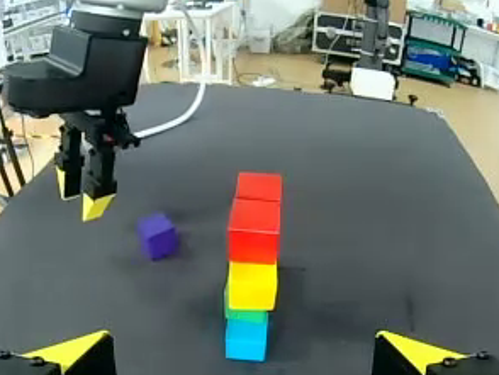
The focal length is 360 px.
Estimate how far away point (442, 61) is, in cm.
334.2
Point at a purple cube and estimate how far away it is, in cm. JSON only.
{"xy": [156, 238], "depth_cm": 33.6}
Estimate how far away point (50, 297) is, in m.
0.298
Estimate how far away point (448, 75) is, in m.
3.396
